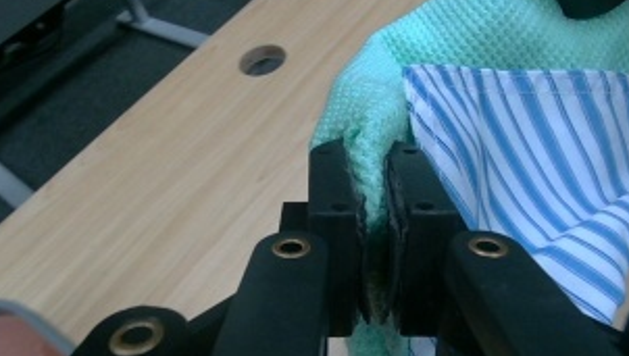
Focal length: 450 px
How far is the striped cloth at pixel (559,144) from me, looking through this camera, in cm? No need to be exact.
It's roughly 13 cm from the lens.
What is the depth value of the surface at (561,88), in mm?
133 mm, roughly.
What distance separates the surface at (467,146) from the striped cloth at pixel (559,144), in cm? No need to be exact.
The distance is about 3 cm.
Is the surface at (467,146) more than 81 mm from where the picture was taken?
yes
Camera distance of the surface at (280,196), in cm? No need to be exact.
I'd say 36 cm.
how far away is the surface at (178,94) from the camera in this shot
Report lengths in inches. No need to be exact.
Around 18 in.
